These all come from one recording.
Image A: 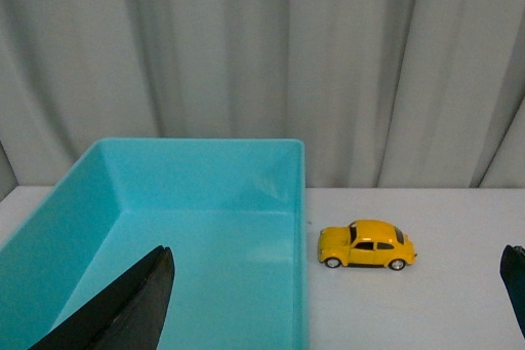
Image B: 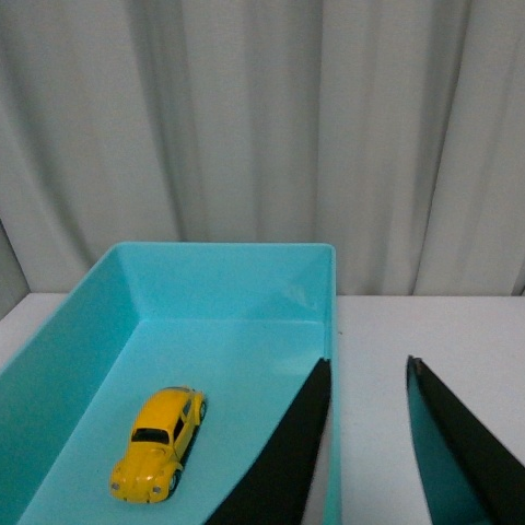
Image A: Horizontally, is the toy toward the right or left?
right
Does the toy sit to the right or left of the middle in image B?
left
